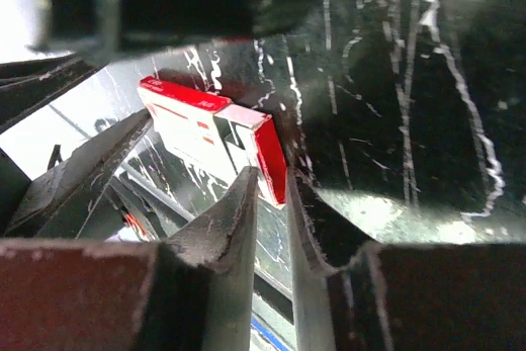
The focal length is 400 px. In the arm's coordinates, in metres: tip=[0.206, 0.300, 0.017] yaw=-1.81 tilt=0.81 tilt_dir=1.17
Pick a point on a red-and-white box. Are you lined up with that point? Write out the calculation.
Red-and-white box: at (221, 137)
Where the gripper would land if it went straight down: (273, 177)
Error right in the picture ≈ -0.024 m
Error up in the picture ≈ 0.007 m
Picture right, in the arm's axes = (cos(yaw), sin(yaw)) = (cos(-1.81), sin(-1.81)) = (-0.237, -0.972)
Picture up, in the arm's axes = (-sin(yaw), cos(yaw)) = (0.972, -0.237)
Move = error right * picture right + error up * picture up = -0.024 * (-0.237, -0.972) + 0.007 * (0.972, -0.237) = (0.012, 0.022) m
New position = tip + move = (0.206, 0.300) + (0.012, 0.022) = (0.218, 0.322) m
Length of the move = sqrt(0.012^2 + 0.022^2) = 0.025 m
Lined up (within 0.02 m)? 0.025 >= 0.02, so no
